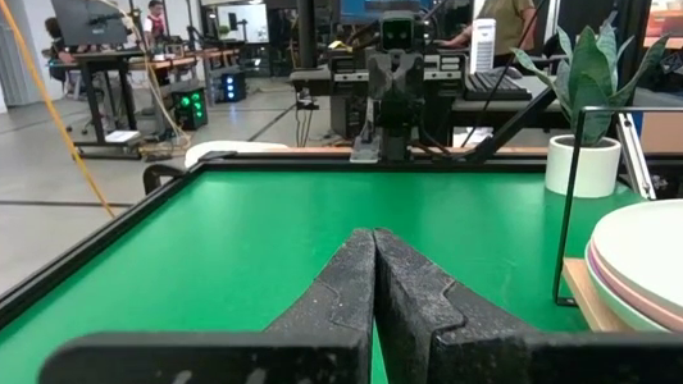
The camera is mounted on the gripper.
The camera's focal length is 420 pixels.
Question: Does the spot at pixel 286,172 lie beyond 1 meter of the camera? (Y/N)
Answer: N

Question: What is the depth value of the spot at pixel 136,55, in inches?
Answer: 149.6 inches

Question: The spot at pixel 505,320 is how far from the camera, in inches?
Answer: 2.5 inches

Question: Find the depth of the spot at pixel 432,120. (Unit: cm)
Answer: 89.5 centimeters

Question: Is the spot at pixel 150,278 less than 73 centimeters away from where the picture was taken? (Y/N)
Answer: Y

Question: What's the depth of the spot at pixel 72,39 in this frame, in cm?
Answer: 345.6 centimeters

